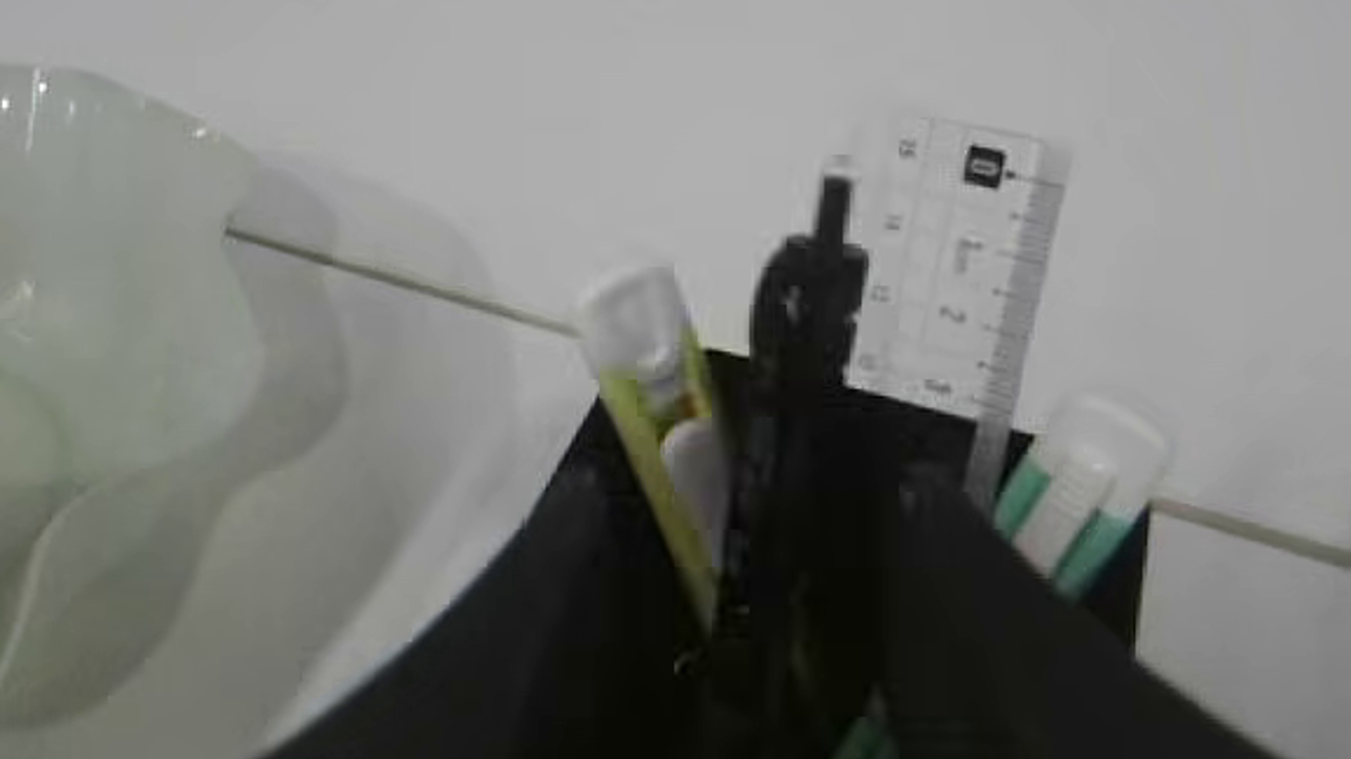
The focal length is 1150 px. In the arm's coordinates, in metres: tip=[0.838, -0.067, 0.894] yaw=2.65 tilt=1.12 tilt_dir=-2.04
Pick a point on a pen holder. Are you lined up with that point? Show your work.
Pen holder: at (701, 678)
Where the gripper would land if lowered straight down: (755, 669)
Gap right in the image ≈ -0.008 m
Gap up in the image ≈ 0.002 m
Image right, in the arm's axes = (cos(yaw), sin(yaw)) = (cos(2.65), sin(2.65)) = (-0.882, 0.472)
Image up, in the arm's axes = (-sin(yaw), cos(yaw)) = (-0.472, -0.882)
Move = gap right · image right + gap up · image up = -0.008 · (-0.882, 0.472) + 0.002 · (-0.472, -0.882) = (0.006, -0.006) m
Goal = tip + move = (0.838, -0.067) + (0.006, -0.006) = (0.844, -0.073) m
Distance to move = √(0.006² + (-0.006)²) = 0.008 m
Lined up (within 0.02 m)? 0.008 < 0.02, so yes
